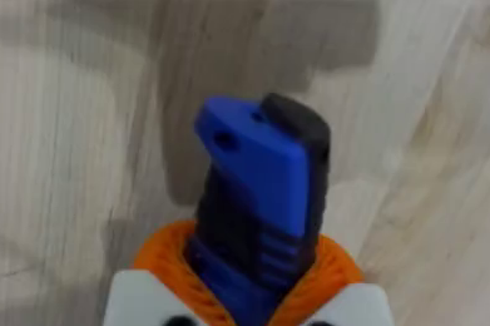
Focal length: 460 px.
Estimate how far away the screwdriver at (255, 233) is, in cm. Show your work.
Real size ≈ 4.7 cm
Edge pixels: (195, 229), (317, 238)
Size in the image = sqrt((317 - 195)^2 + (238 - 229)^2) = 122 px
Depth = focal length * real size / size in the image = 460 * 4.7 / 122 = 17.7 cm
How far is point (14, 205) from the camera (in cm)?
22.3
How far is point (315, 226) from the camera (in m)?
0.167
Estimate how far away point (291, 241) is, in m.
0.165
